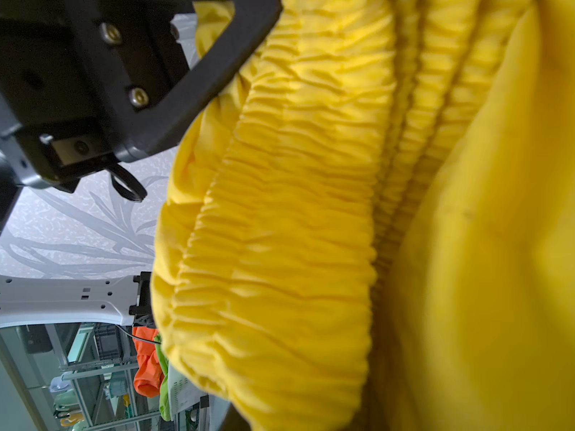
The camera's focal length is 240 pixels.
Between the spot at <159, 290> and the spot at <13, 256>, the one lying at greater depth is the spot at <13, 256>.
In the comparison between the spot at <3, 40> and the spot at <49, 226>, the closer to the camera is the spot at <3, 40>.
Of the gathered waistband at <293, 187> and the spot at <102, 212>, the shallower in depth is the gathered waistband at <293, 187>.
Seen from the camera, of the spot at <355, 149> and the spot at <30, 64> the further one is the spot at <30, 64>.
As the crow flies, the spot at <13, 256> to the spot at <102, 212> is 30.8 centimeters.
